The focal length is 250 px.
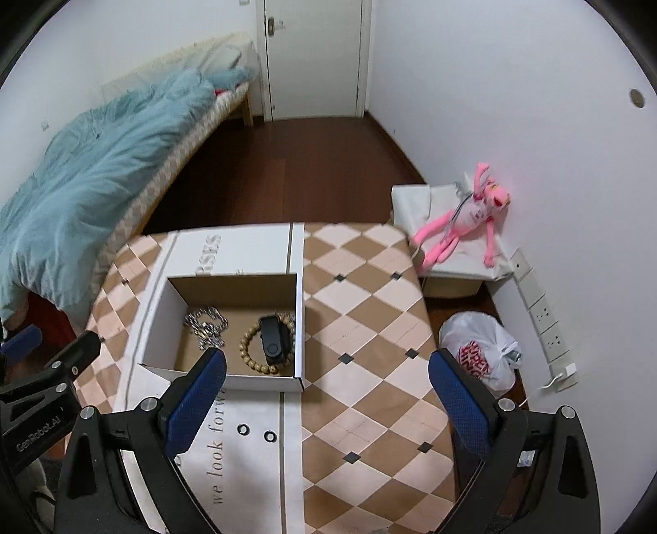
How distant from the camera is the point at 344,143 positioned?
1667 mm

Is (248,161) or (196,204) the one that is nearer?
(196,204)

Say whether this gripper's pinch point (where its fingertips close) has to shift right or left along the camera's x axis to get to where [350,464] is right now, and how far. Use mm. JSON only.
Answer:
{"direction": "right", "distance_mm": 24}

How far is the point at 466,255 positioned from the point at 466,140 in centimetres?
47.7

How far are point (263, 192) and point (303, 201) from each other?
23.5 centimetres

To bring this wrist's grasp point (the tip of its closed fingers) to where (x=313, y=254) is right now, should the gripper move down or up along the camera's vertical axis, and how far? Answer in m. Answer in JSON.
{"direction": "up", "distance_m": 0.075}

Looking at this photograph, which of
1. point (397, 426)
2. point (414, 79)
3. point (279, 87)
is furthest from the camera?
point (279, 87)

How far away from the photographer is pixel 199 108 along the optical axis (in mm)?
846

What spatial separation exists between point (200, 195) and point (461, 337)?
1.44m

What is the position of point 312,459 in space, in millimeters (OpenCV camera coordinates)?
(-15, 195, 224)

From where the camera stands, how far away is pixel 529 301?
0.58 metres

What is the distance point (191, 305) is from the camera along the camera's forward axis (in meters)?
0.33

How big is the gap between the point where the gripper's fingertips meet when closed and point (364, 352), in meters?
0.19

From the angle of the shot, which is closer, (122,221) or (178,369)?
(178,369)

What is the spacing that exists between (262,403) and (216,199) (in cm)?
125.7

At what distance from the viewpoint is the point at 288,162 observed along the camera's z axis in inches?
57.88

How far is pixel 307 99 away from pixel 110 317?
2314 mm

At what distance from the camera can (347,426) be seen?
0.25 meters

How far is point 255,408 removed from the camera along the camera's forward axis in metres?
0.26

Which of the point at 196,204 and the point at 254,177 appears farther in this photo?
the point at 254,177

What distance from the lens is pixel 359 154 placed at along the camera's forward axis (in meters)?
1.56

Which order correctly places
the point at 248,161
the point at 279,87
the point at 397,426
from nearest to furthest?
the point at 397,426
the point at 248,161
the point at 279,87

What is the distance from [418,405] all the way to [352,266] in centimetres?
21.9

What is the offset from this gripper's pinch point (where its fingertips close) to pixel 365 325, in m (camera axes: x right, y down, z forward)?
(0.049, 0.023, 0.196)

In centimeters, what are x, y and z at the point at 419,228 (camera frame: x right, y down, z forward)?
(31.0, -16.9, 79.1)

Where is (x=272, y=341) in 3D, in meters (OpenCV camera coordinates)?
(-0.056, 0.064, 0.252)

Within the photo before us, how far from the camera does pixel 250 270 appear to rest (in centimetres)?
37.6
